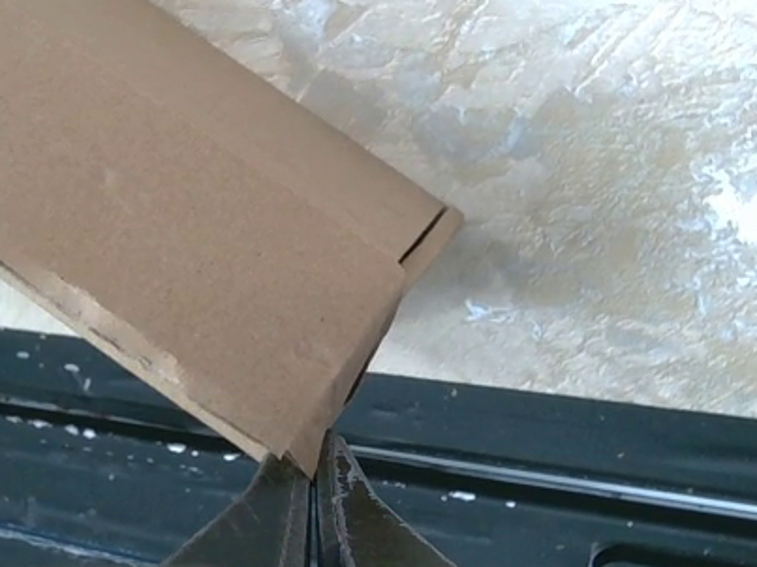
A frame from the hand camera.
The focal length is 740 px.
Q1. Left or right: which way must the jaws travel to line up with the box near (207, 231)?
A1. left

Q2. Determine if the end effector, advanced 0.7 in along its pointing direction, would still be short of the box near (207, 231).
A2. yes

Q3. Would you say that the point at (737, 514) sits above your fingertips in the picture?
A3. no

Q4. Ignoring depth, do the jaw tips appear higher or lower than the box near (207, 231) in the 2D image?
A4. lower

